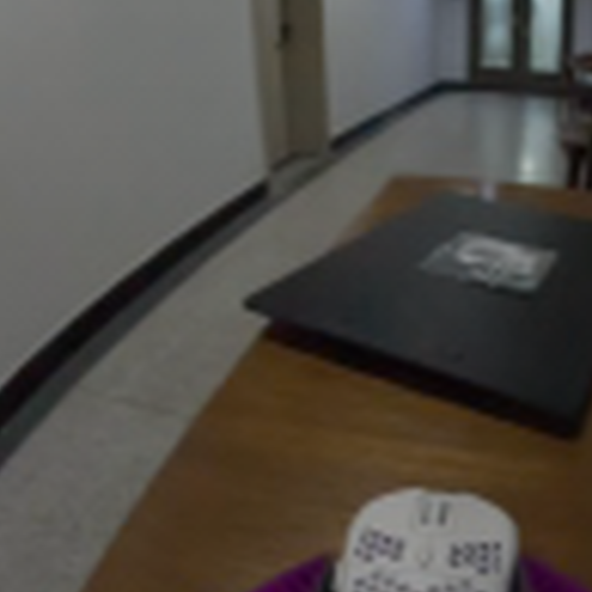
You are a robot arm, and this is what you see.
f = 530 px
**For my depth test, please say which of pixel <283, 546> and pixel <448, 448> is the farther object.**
Pixel <448, 448>

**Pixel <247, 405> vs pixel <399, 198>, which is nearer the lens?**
Pixel <247, 405>

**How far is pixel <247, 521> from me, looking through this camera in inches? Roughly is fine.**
10 in

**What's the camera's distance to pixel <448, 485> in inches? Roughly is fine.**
10 in

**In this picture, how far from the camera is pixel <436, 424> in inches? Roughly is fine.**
12 in

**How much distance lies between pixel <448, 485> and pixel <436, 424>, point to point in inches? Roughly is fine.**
2 in

